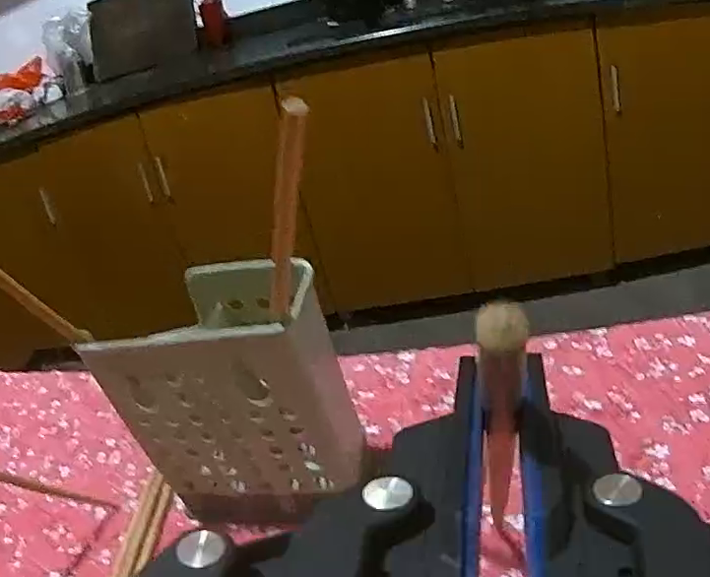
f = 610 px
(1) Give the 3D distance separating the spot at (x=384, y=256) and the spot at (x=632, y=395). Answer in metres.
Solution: 1.23 meters
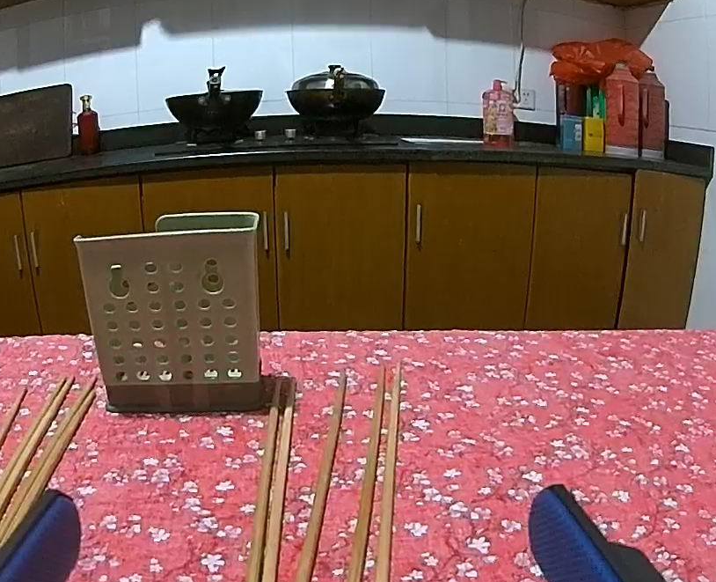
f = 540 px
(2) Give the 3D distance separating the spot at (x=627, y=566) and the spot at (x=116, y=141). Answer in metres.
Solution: 2.16 meters
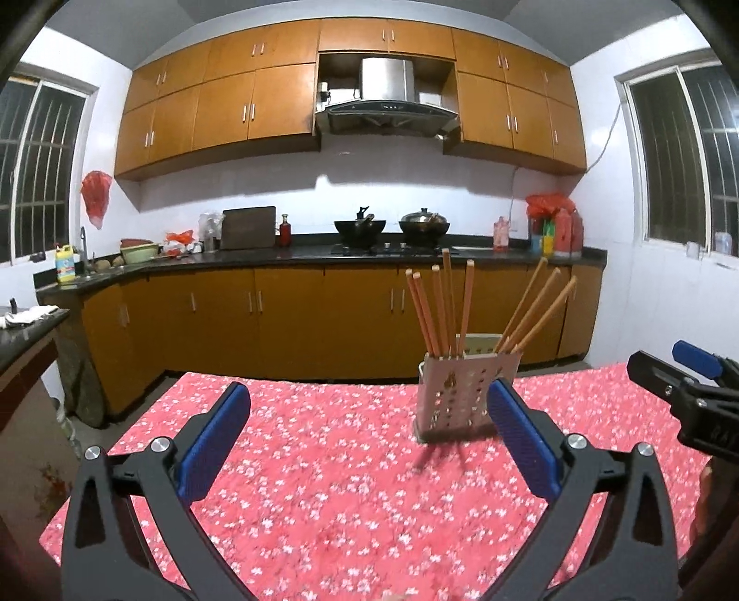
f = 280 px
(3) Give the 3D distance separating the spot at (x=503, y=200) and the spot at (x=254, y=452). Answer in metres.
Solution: 2.28 meters
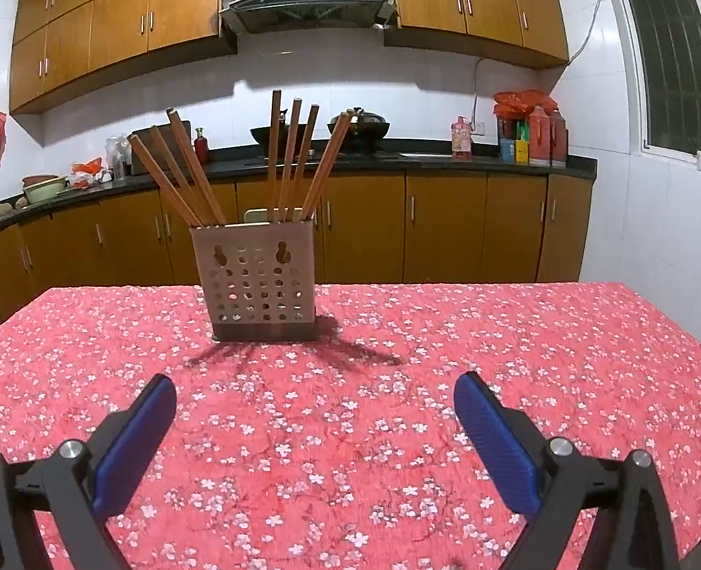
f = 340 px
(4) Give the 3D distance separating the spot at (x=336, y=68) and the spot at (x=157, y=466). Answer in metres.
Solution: 2.09 meters
